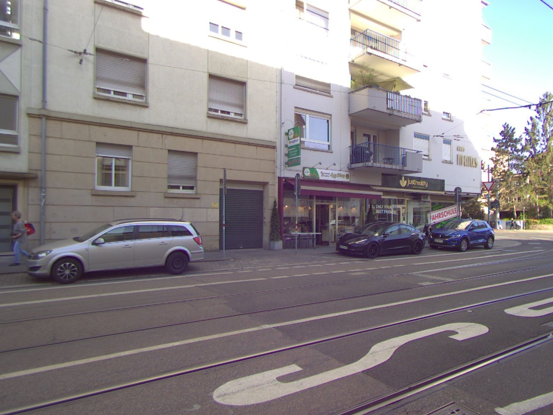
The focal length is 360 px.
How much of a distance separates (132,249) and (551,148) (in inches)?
2365

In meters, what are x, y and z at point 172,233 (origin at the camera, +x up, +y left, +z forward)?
(-0.72, 2.97, 10.43)

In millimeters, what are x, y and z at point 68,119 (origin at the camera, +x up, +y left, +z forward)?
(2872, 7025, 12441)

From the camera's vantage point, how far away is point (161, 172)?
46.0 ft

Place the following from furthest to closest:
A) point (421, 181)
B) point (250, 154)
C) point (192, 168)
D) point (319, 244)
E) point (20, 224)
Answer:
1. point (421, 181)
2. point (319, 244)
3. point (250, 154)
4. point (192, 168)
5. point (20, 224)

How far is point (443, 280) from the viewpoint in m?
8.02

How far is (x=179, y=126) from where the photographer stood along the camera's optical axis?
14405mm

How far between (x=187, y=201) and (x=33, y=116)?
18.5 feet

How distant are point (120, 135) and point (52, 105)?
7.15 feet

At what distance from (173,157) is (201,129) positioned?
158 cm

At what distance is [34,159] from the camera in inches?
471

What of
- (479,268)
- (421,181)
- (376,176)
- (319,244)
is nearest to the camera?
(479,268)

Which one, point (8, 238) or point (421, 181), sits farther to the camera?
point (421, 181)

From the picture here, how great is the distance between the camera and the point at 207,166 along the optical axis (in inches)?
589

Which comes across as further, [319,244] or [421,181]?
[421,181]

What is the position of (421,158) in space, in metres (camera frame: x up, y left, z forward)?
(2.98, -9.16, 22.27)

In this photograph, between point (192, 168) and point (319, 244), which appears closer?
point (192, 168)

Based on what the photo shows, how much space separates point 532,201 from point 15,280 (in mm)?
75125

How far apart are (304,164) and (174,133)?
6316mm

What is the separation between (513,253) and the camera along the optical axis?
14059 mm

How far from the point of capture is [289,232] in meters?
17.6

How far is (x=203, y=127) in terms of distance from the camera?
48.9 ft

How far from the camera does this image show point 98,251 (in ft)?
30.7
